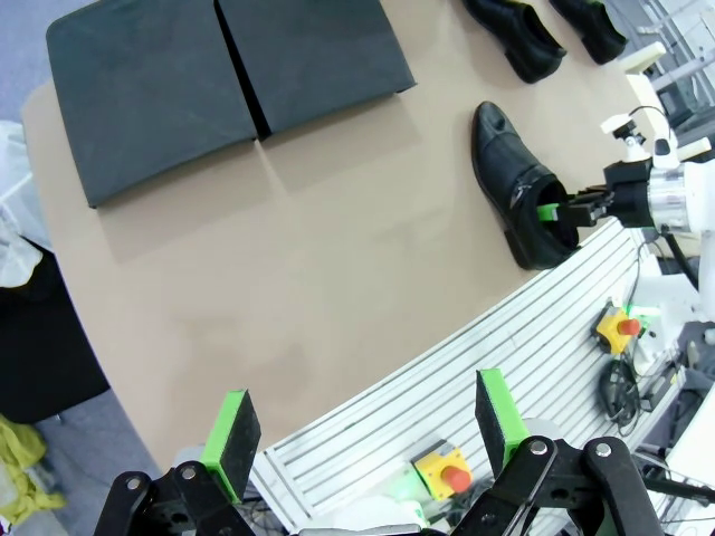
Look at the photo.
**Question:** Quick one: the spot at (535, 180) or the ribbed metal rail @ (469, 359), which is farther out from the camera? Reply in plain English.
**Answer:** The ribbed metal rail @ (469, 359) is deeper.

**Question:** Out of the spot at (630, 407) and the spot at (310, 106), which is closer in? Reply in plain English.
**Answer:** It looks like the spot at (310, 106) is nearer.

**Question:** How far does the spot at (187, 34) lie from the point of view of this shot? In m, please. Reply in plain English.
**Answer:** About 0.386 m.

